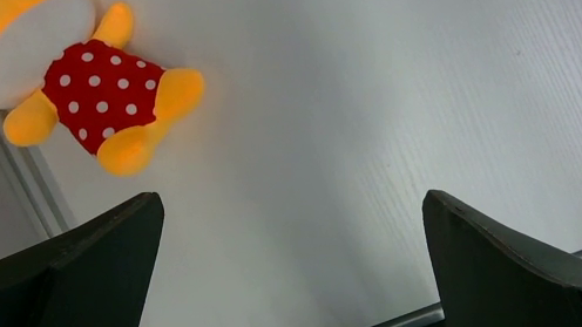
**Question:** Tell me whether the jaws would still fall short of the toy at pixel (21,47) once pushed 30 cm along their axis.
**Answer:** No.

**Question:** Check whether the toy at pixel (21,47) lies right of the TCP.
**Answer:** No.

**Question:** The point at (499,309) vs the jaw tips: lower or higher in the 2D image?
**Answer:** Lower.

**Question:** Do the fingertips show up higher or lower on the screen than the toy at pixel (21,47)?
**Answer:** Lower.

